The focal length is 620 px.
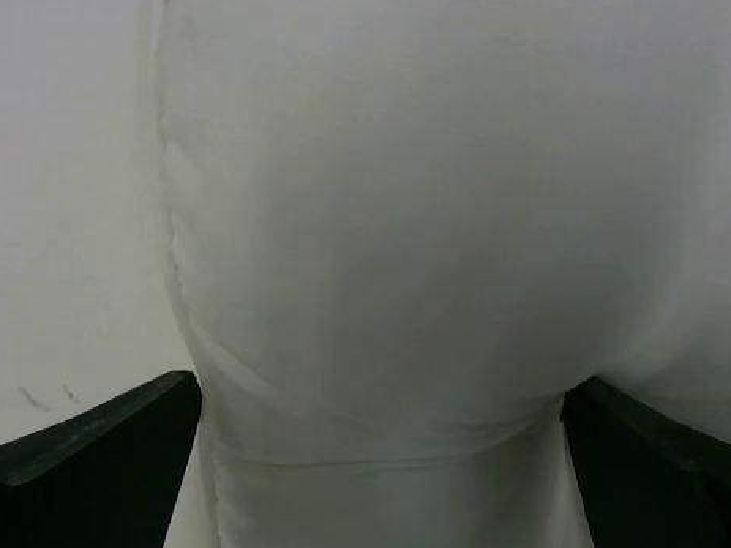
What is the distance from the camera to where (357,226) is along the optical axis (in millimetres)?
139

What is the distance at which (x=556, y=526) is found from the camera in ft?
0.457

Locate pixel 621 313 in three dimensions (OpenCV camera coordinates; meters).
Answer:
(0.057, 0.009, 0.133)

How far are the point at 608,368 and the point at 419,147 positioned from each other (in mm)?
66

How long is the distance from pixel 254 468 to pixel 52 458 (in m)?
0.066

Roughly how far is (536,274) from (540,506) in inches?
2.19

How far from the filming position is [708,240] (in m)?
0.125

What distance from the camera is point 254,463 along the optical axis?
154mm

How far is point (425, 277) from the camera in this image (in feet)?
0.452

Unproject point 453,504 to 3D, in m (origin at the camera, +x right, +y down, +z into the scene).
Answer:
(0.021, 0.055, 0.144)

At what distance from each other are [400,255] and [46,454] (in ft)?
0.255

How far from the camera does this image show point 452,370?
0.459 ft

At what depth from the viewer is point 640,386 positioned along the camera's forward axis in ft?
0.448

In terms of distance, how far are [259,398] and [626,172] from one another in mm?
98

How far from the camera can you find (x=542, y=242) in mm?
132

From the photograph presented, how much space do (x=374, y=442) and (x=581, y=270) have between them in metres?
0.062

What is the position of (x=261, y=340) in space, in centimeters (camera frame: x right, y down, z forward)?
(-2.5, 1.6, 14.8)

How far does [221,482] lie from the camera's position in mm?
158
